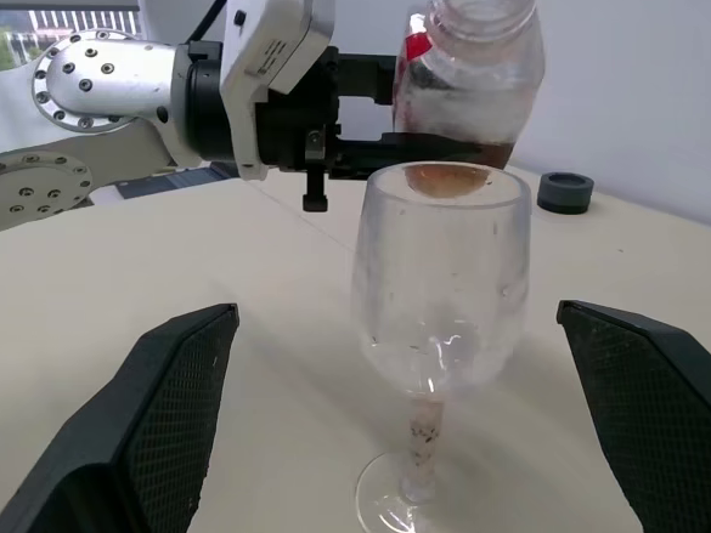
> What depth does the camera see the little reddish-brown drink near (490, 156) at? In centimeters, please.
Around 22.5 centimeters.
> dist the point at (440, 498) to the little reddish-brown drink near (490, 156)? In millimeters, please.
My estimate is 185 millimeters.
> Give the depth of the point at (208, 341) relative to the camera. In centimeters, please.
The depth is 8.4 centimeters.
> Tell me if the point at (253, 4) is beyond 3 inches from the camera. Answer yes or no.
yes
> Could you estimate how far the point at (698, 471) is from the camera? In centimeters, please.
6.3 centimeters.
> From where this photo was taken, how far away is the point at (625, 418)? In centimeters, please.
7.9 centimeters or so.
